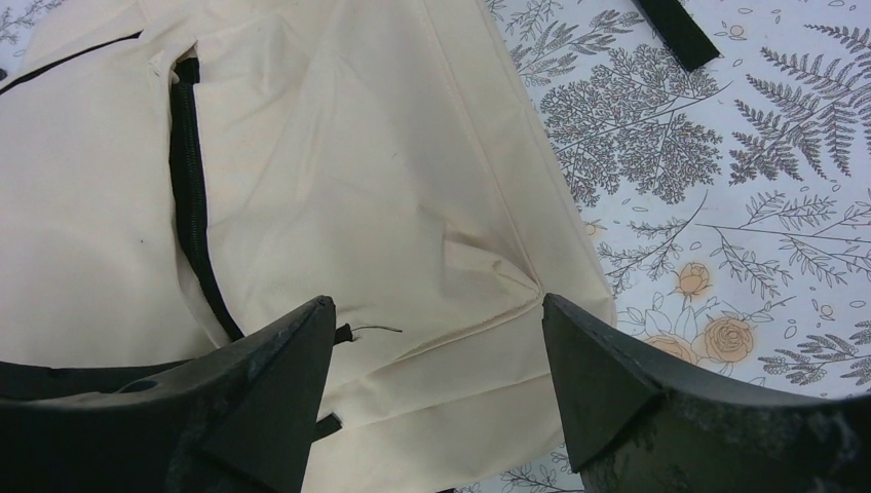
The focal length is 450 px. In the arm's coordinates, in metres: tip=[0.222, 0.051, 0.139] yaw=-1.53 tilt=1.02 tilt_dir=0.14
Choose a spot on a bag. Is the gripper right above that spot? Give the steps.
Bag: pixel (276, 153)
Spot straight below the gripper: (473, 308)
Error right in the image ≈ -0.103 m
Error up in the image ≈ 0.086 m
Image right, in the arm's axes = (cos(yaw), sin(yaw)) = (cos(-1.53), sin(-1.53)) = (0.041, -0.999)
Image up, in the arm's axes = (-sin(yaw), cos(yaw)) = (0.999, 0.041)
Move = error right × image right + error up × image up = -0.103 × (0.041, -0.999) + 0.086 × (0.999, 0.041) = (0.082, 0.106) m
Target = tip + move = (0.222, 0.051) + (0.082, 0.106) = (0.304, 0.157) m
Length of the move = √(0.082² + 0.106²) = 0.134 m
Lined up (within 0.02 m)? 0.134 ≥ 0.02, so no
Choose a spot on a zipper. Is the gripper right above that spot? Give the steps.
Zipper: pixel (186, 156)
Spot straight below the gripper: (473, 308)
Error right in the image ≈ -0.162 m
Error up in the image ≈ 0.090 m
Image right, in the arm's axes = (cos(yaw), sin(yaw)) = (cos(-1.53), sin(-1.53)) = (0.041, -0.999)
Image up, in the arm's axes = (-sin(yaw), cos(yaw)) = (0.999, 0.041)
Move = error right × image right + error up × image up = -0.162 × (0.041, -0.999) + 0.090 × (0.999, 0.041) = (0.083, 0.166) m
Target = tip + move = (0.222, 0.051) + (0.083, 0.166) = (0.305, 0.217) m
Length of the move = √(0.083² + 0.166²) = 0.186 m
Lined up (within 0.02 m)? 0.186 ≥ 0.02, so no
